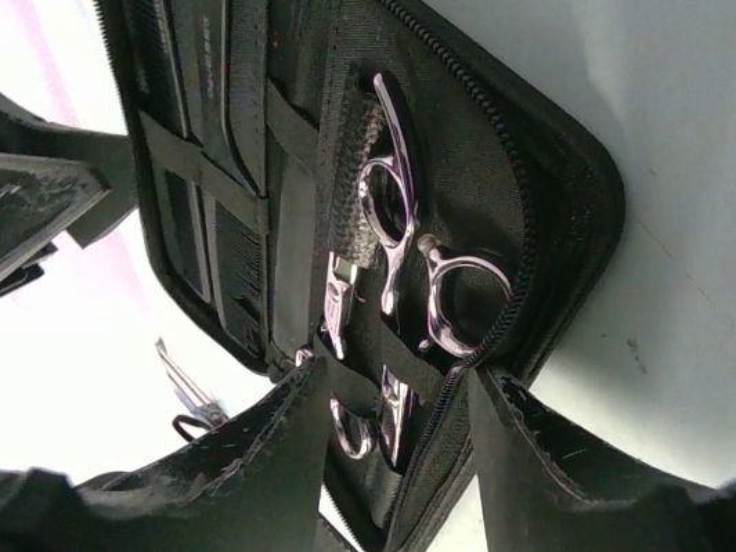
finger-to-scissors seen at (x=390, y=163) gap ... 51 mm
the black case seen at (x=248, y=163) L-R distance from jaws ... left by 55 mm
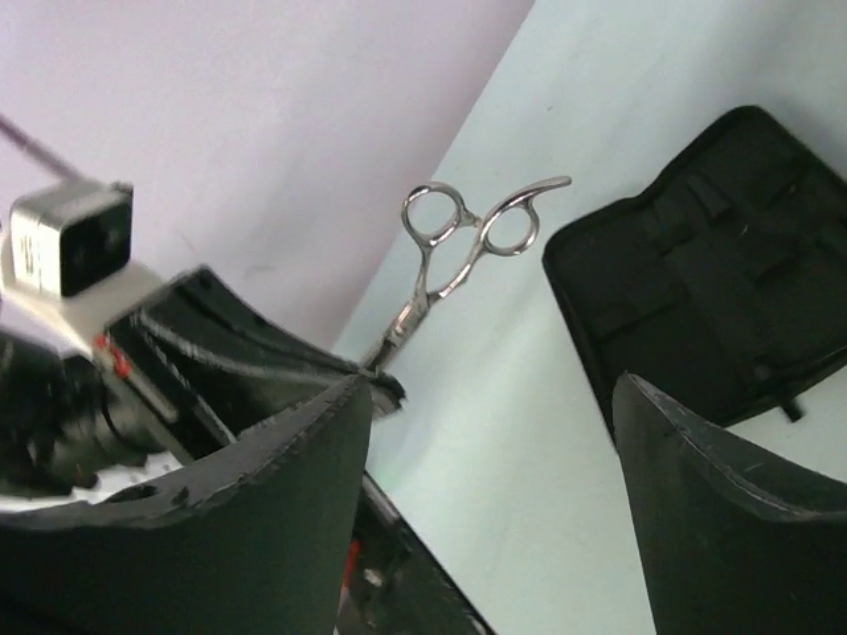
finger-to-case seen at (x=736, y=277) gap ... 298 mm
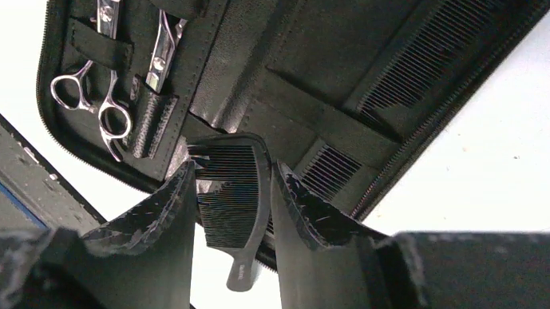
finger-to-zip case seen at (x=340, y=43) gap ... 78 mm
